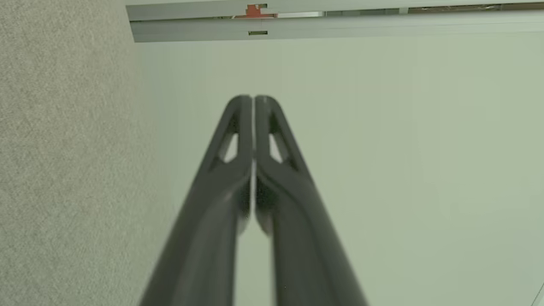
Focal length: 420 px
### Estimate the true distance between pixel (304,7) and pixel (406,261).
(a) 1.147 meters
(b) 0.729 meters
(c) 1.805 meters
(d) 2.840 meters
b

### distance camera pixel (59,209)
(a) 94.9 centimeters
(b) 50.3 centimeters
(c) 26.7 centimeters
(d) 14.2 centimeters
c

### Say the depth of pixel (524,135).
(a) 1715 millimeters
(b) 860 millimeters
b

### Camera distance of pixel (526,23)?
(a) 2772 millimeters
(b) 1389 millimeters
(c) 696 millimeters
c

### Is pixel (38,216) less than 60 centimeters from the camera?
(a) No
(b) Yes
b

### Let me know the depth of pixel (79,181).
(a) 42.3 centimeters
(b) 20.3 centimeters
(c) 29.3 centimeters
c

